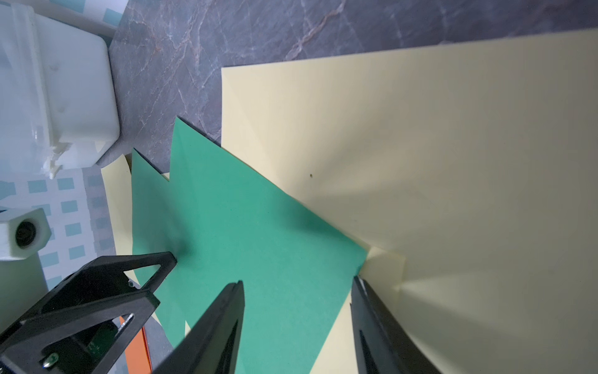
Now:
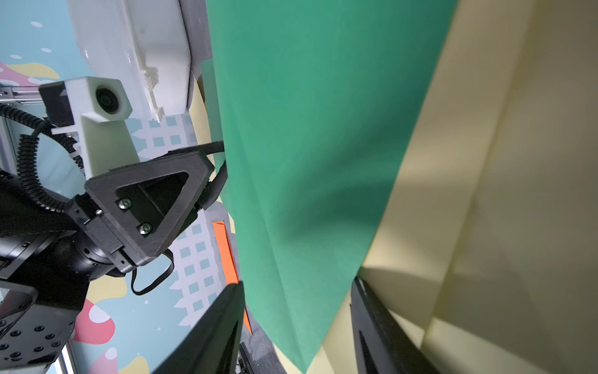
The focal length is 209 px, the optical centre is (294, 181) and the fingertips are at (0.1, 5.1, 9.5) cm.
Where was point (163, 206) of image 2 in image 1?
[96, 350]
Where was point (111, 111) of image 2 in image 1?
[26, 244]
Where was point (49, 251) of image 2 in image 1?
out of view
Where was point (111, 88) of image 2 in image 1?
[32, 220]
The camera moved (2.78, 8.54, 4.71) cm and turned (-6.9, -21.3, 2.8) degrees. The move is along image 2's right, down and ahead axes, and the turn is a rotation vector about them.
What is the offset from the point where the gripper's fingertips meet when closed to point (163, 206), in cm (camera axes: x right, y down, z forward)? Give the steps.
Match in image 1: (96, 350)
Lens distortion: small, but non-square pixels can throw off triangulation
Depth by eye ≈ 17.0 cm
Right of the camera = (x - centre x) * depth / focal length = (163 - 294) * 17.0 / 209 = -10.7 cm
Down from the camera = (y - centre y) * depth / focal length = (206 - 181) * 17.0 / 209 = 2.0 cm
Offset = (right, down, depth) - fingertips = (-10.7, 2.0, 17.0) - (0.1, 5.1, 9.5) = (-10.8, -3.1, 7.5) cm
Between the fingers? no
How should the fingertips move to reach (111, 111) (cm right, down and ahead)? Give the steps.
Match in image 1: (26, 244)
Lens distortion: small, but non-square pixels can throw off triangulation
Depth by eye ≈ 17.7 cm
Right of the camera ≈ -15.5 cm
Down from the camera ≈ -5.5 cm
Offset = (right, down, depth) - fingertips = (-15.5, -5.5, 17.7) - (0.1, 5.1, 9.5) = (-15.6, -10.6, 8.2) cm
Between the fingers? no
